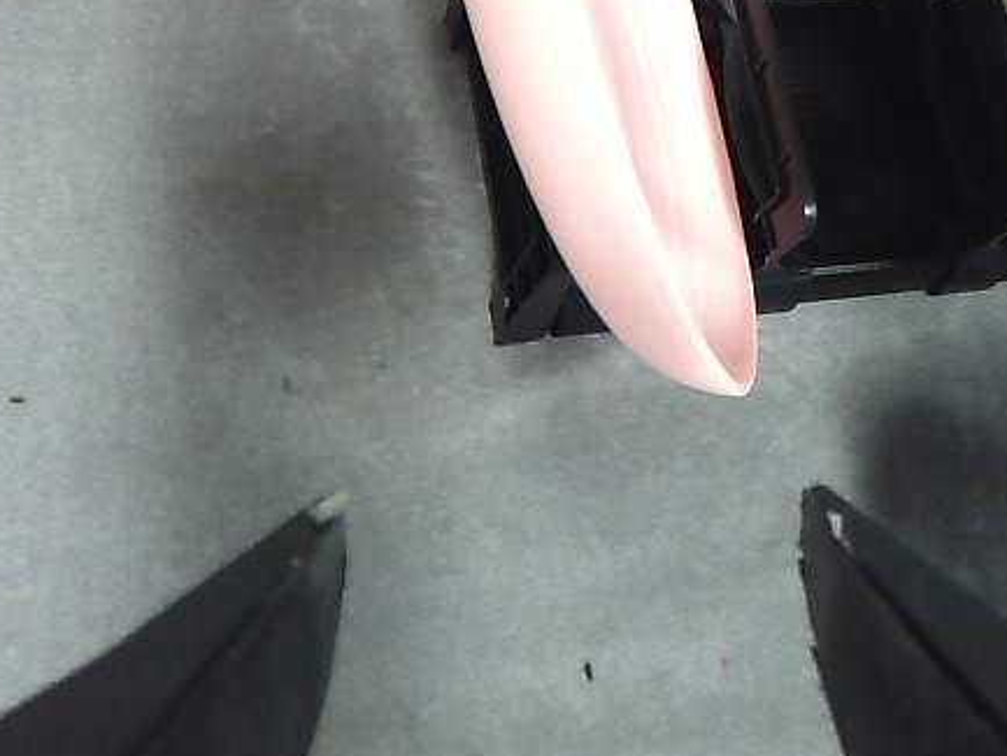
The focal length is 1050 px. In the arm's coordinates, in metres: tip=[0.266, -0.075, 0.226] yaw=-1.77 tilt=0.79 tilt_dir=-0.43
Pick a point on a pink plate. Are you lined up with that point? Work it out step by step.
Pink plate: at (582, 38)
Where the gripper would land if lowered straight down: (424, 649)
Offset right in the picture ≈ 0.006 m
Offset up in the picture ≈ 0.084 m
Picture right, in the arm's axes = (cos(yaw), sin(yaw)) = (cos(-1.77), sin(-1.77)) = (-0.198, -0.980)
Picture up, in the arm's axes = (-sin(yaw), cos(yaw)) = (0.980, -0.198)
Move = offset right × picture right + offset up × picture up = 0.006 × (-0.198, -0.980) + 0.084 × (0.980, -0.198) = (0.081, -0.023) m
Goal = tip + move = (0.266, -0.075) + (0.081, -0.023) = (0.347, -0.098) m
Length of the move = √(0.081² + (-0.023)²) = 0.084 m
Lined up (within 0.02 m)? 0.084 ≥ 0.02, so no
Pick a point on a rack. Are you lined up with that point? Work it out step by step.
Rack: at (861, 157)
Where the gripper would land if lowered straight down: (424, 649)
Offset right in the picture ≈ 0.149 m
Offset up in the picture ≈ 0.170 m
Picture right, in the arm's axes = (cos(yaw), sin(yaw)) = (cos(-1.77), sin(-1.77)) = (-0.198, -0.980)
Picture up, in the arm's axes = (-sin(yaw), cos(yaw)) = (0.980, -0.198)
Move = offset right × picture right + offset up × picture up = 0.149 × (-0.198, -0.980) + 0.170 × (0.980, -0.198) = (0.137, -0.180) m
Goal = tip + move = (0.266, -0.075) + (0.137, -0.180) = (0.403, -0.255) m
Length of the move = √(0.137² + (-0.180)²) = 0.226 m
Lined up (within 0.02 m)? 0.226 ≥ 0.02, so no
